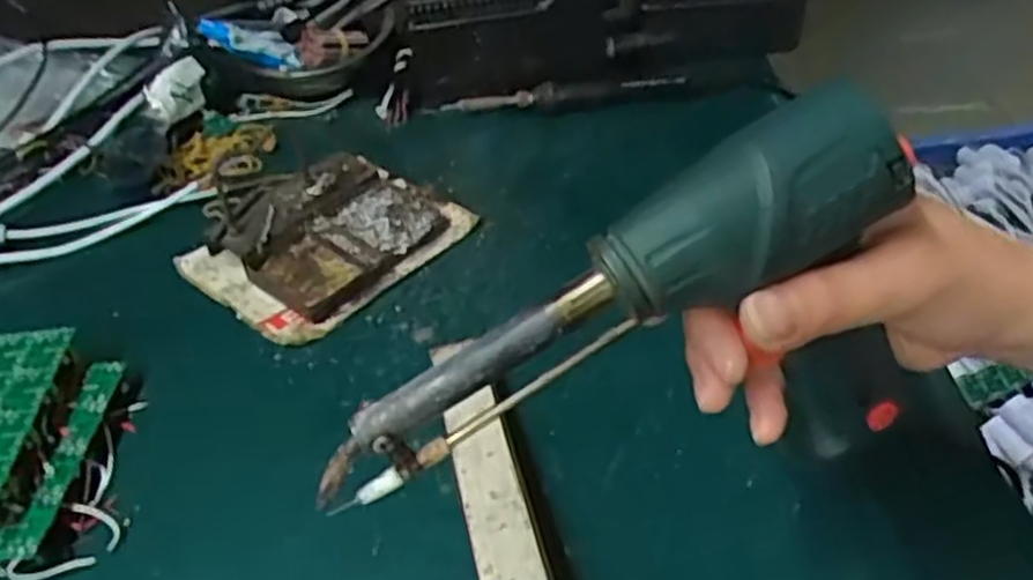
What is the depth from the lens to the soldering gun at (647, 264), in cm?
24.2
